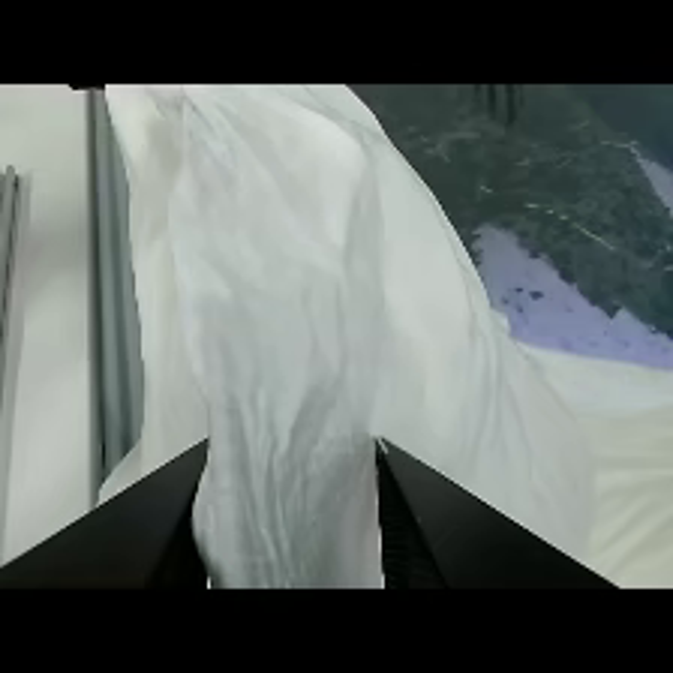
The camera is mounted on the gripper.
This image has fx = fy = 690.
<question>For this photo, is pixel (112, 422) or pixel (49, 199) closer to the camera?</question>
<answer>Pixel (112, 422)</answer>
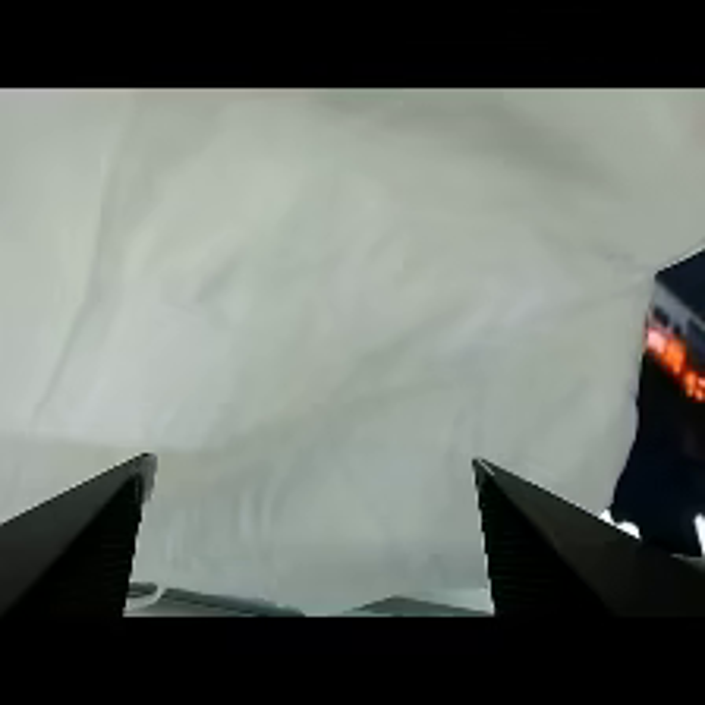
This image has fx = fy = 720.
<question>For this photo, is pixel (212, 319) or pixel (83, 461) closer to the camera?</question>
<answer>Pixel (212, 319)</answer>
